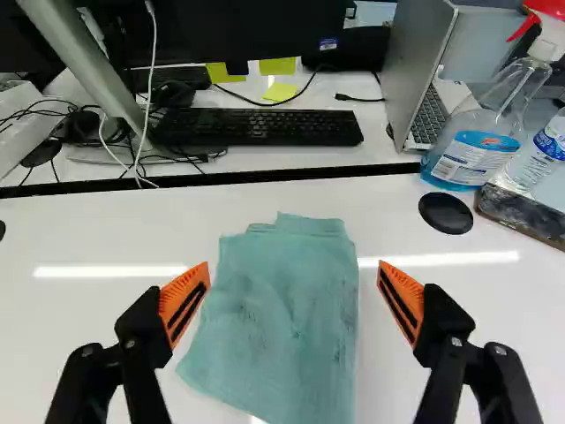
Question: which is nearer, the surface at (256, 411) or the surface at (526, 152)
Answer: surface at (256, 411)

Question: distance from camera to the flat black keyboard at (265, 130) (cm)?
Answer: 44.5

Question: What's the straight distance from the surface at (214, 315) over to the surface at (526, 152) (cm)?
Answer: 54.5

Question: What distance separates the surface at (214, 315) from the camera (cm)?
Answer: 26.6

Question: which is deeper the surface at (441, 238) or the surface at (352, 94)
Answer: surface at (352, 94)

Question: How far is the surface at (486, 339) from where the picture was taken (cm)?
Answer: 26.6

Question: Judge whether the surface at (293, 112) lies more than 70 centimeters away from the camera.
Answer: Nope

